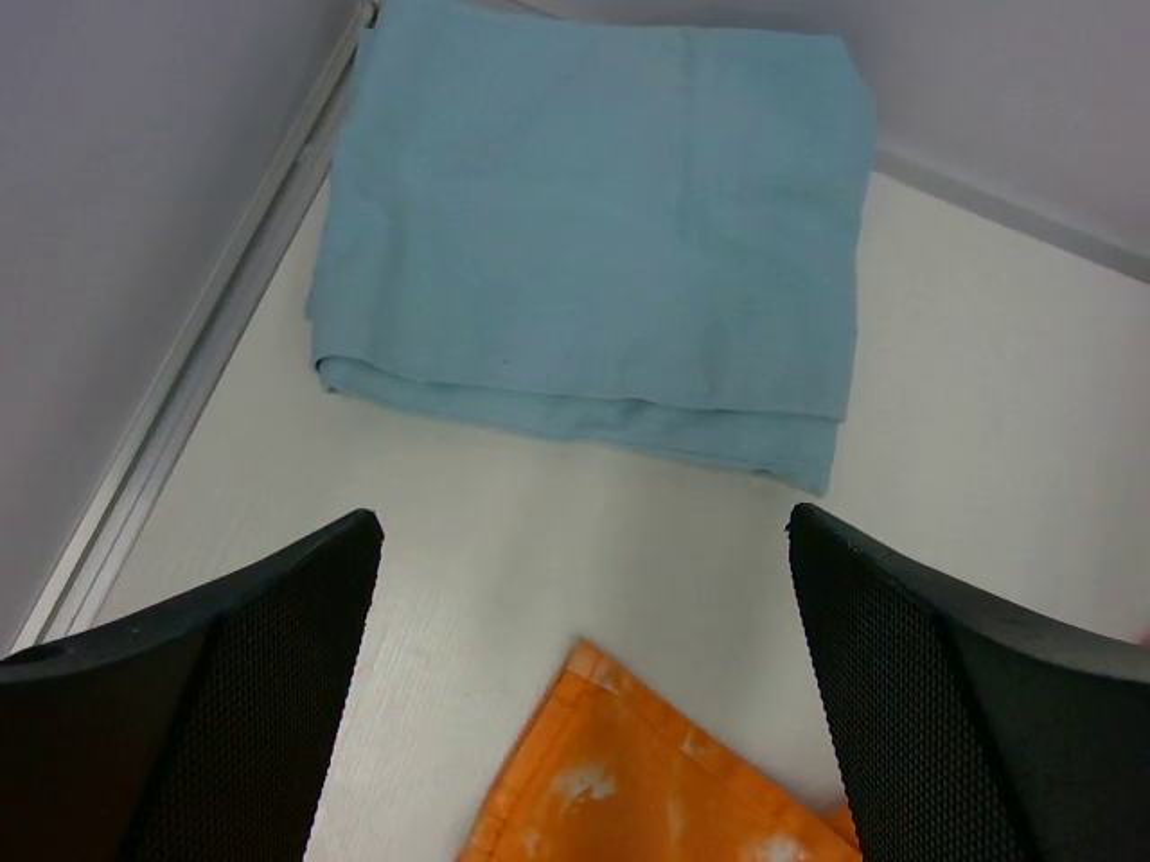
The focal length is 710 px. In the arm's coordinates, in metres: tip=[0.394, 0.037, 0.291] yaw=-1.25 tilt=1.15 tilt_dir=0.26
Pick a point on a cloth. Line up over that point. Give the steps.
Cloth: pixel (593, 228)
Spot straight below the gripper: (516, 587)
Offset right in the image ≈ 0.041 m
Offset up in the image ≈ 0.217 m
Image right, in the arm's axes = (cos(yaw), sin(yaw)) = (cos(-1.25), sin(-1.25)) = (0.315, -0.949)
Image up, in the arm's axes = (-sin(yaw), cos(yaw)) = (0.949, 0.315)
Move = offset right · image right + offset up · image up = 0.041 · (0.315, -0.949) + 0.217 · (0.949, 0.315) = (0.219, 0.029) m
New position = tip + move = (0.394, 0.037) + (0.219, 0.029) = (0.613, 0.066) m
Length of the move = √(0.219² + 0.029²) = 0.221 m
Lined up before the move (within 0.02 m)? 0.221 ≥ 0.02, so no
